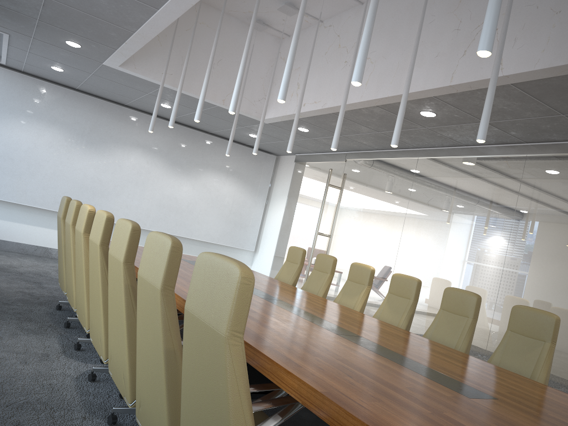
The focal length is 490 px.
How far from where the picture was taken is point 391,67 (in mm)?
6143

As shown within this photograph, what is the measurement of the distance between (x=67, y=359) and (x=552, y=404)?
390 cm

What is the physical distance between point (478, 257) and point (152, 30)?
527cm

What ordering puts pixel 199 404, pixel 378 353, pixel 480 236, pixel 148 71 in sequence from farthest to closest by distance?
pixel 148 71
pixel 480 236
pixel 378 353
pixel 199 404

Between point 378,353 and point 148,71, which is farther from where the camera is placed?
point 148,71

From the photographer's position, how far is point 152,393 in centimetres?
257

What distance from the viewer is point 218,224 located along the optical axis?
467 inches

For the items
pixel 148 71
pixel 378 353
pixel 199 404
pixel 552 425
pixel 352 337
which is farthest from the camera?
pixel 148 71

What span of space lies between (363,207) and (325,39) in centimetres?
324

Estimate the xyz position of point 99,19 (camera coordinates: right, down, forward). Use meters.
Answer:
(-2.14, -2.25, 5.70)

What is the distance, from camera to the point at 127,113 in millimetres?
10575

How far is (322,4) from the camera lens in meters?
7.29

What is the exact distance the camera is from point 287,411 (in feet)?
8.19

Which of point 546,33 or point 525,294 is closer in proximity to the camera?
point 546,33

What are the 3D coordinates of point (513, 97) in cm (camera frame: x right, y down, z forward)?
(244, -122, 522)

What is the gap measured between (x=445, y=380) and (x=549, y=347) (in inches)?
69.0

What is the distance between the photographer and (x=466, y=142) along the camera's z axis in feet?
24.1

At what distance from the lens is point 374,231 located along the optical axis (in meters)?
8.98

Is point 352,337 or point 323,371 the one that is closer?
point 323,371

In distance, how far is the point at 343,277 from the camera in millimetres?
9438

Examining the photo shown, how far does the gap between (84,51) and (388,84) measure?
4427 millimetres

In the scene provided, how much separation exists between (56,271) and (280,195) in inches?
214

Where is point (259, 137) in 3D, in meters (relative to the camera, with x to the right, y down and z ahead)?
(-0.37, -1.14, 7.39)
